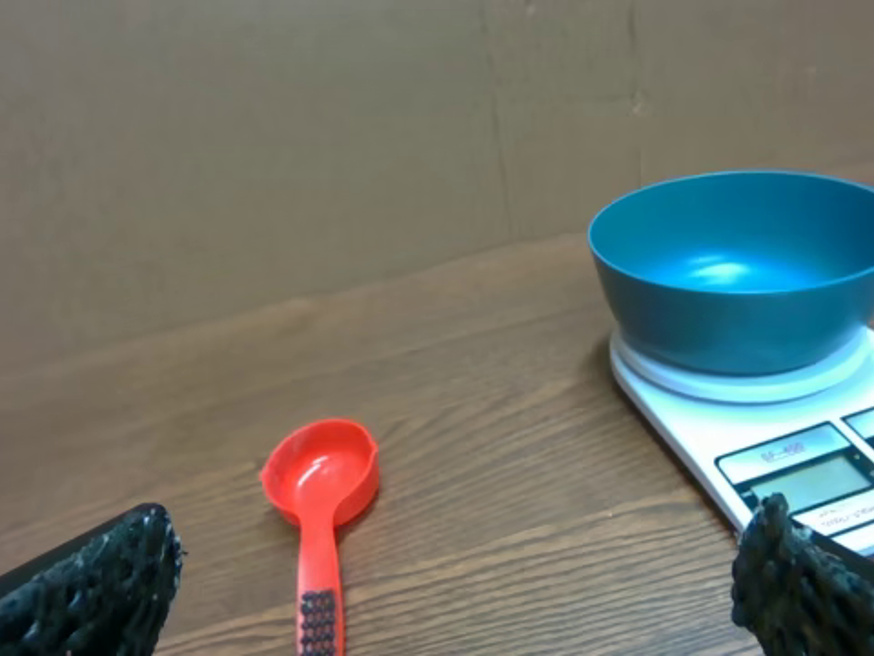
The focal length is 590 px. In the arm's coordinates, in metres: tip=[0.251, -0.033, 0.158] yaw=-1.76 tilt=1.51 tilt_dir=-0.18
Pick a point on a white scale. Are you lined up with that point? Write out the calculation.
White scale: at (860, 434)
Spot straight below the gripper: below the image
Gap right in the image: about 0.175 m
Gap up in the image: about 0.163 m
Image right, in the arm's axes = (cos(yaw), sin(yaw)) = (cos(-1.76), sin(-1.76)) = (-0.188, -0.982)
Image up, in the arm's axes = (-sin(yaw), cos(yaw)) = (0.982, -0.188)
Move = gap right * image right + gap up * image up = 0.175 * (-0.188, -0.982) + 0.163 * (0.982, -0.188) = (0.127, -0.202) m
Goal = tip + move = (0.251, -0.033) + (0.127, -0.202) = (0.378, -0.235) m
Length of the move = sqrt(0.127^2 + (-0.202)^2) = 0.239 m
Lined up (within 0.02 m)? 0.239 >= 0.02, so no
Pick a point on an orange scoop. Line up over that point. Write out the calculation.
Orange scoop: at (317, 474)
Spot straight below the gripper: below the image
Gap right in the image: about -0.115 m
Gap up in the image: about 0.194 m
Image right, in the arm's axes = (cos(yaw), sin(yaw)) = (cos(-1.76), sin(-1.76)) = (-0.188, -0.982)
Image up, in the arm's axes = (-sin(yaw), cos(yaw)) = (0.982, -0.188)
Move = gap right * image right + gap up * image up = -0.115 * (-0.188, -0.982) + 0.194 * (0.982, -0.188) = (0.212, 0.076) m
Goal = tip + move = (0.251, -0.033) + (0.212, 0.076) = (0.463, 0.043) m
Length of the move = sqrt(0.212^2 + 0.076^2) = 0.225 m
Already lined up (within 0.02 m)? 0.225 >= 0.02, so no
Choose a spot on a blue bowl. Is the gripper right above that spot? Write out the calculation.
Blue bowl: at (751, 256)
Spot straight below the gripper: below the image
Gap right in the image: about 0.175 m
Gap up in the image: about 0.307 m
Image right, in the arm's axes = (cos(yaw), sin(yaw)) = (cos(-1.76), sin(-1.76)) = (-0.188, -0.982)
Image up, in the arm's axes = (-sin(yaw), cos(yaw)) = (0.982, -0.188)
Move = gap right * image right + gap up * image up = 0.175 * (-0.188, -0.982) + 0.307 * (0.982, -0.188) = (0.269, -0.230) m
Goal = tip + move = (0.251, -0.033) + (0.269, -0.230) = (0.520, -0.263) m
Length of the move = sqrt(0.269^2 + (-0.230)^2) = 0.354 m
Lined up (within 0.02 m)? 0.354 >= 0.02, so no
